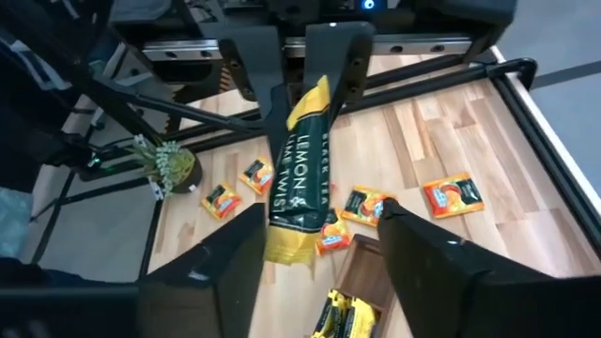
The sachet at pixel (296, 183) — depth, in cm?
The depth is 11 centimetres.
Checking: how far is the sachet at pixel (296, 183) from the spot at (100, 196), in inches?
It comes to 94 inches.
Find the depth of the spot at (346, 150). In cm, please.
61 centimetres from the camera.
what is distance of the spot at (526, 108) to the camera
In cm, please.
Somewhere near 52 centimetres.
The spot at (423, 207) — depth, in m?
I'd say 0.50 metres.
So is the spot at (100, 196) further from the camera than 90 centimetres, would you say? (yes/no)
yes
